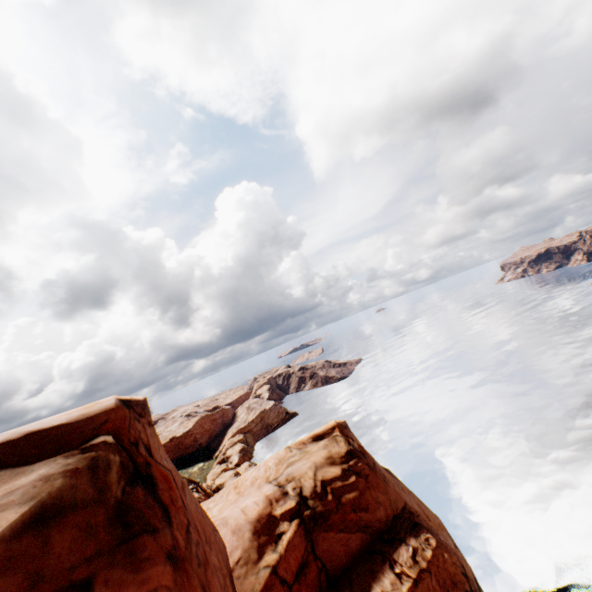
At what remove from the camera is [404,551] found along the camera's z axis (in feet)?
50.0

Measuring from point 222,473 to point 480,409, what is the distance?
55.9 metres

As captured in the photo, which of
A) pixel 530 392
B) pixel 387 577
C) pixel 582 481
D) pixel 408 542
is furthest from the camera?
pixel 530 392

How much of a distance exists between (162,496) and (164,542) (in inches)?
39.2

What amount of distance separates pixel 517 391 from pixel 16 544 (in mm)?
70678

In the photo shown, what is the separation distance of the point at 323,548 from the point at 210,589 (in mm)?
12777

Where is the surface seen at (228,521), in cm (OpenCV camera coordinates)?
(-351, 1163, 1528)

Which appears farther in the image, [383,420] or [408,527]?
[383,420]

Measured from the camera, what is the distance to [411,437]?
5522 centimetres

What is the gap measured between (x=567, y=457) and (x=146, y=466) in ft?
165

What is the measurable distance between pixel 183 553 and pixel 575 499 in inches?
1717

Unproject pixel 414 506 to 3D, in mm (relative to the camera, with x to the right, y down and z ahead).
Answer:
(9192, 16274, 22891)

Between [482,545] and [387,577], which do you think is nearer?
[387,577]

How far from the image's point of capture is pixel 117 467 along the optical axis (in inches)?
216

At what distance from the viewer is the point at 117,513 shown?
479 cm

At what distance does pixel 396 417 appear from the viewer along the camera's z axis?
65688 millimetres

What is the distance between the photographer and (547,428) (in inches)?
1689

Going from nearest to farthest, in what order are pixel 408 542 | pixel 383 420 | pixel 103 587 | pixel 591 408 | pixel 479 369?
pixel 103 587, pixel 408 542, pixel 591 408, pixel 383 420, pixel 479 369

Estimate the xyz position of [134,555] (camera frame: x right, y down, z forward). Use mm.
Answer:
(-2371, 3811, 4348)

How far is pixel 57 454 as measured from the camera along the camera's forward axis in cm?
542

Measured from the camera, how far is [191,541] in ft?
18.9

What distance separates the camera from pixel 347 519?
54.0 feet

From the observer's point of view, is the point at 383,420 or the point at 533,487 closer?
the point at 533,487
